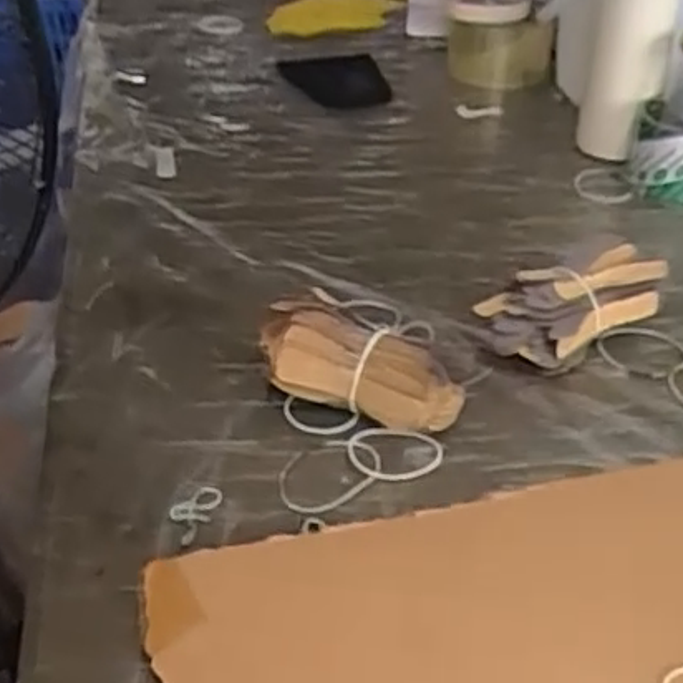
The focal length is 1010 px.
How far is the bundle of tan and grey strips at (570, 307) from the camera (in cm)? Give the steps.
Endpoints: (501, 356), (661, 258)
True span ≈ 11.9 cm
Span in pixels = √((661 - 501)² + (356 - 258)²) = 188 px
Distance = focal length · true span / span in pixels = 1010 · 11.9 / 188 = 63.9 cm
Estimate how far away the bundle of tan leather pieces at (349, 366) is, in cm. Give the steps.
Endpoints: (261, 329), (461, 412)
True span ≈ 12.6 cm
Span in pixels = √((461 - 261)² + (412 - 329)²) = 217 px
Distance = focal length · true span / span in pixels = 1010 · 12.6 / 217 = 58.6 cm
